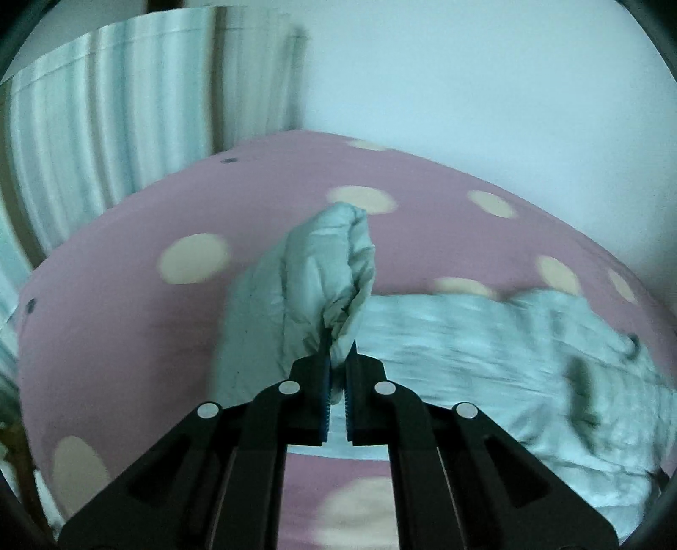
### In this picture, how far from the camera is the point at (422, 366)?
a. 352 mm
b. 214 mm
b

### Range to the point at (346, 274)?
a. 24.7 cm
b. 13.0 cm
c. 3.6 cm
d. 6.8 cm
b

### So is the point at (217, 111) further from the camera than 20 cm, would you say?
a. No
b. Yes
b

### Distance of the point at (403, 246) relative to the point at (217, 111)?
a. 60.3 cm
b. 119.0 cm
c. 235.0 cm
a

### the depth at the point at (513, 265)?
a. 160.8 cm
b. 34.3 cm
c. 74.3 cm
b

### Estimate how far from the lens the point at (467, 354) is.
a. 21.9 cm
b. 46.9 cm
a

